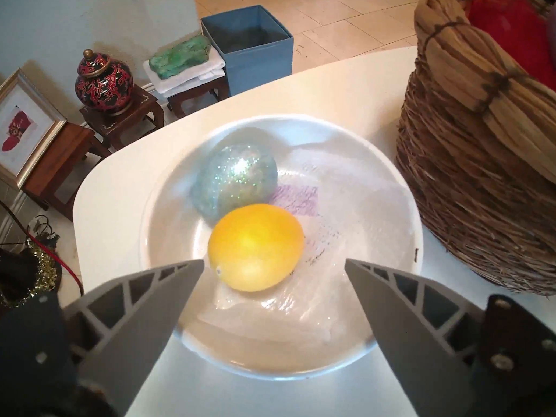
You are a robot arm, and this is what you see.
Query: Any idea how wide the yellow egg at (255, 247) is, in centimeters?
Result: 4.5cm
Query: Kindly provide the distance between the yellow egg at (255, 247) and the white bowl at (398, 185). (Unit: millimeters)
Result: 81mm
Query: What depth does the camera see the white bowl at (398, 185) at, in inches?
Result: 5.3in
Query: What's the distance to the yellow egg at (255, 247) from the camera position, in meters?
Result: 0.117m
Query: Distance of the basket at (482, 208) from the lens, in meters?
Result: 0.118m
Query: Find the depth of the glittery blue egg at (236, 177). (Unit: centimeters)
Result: 14.1cm
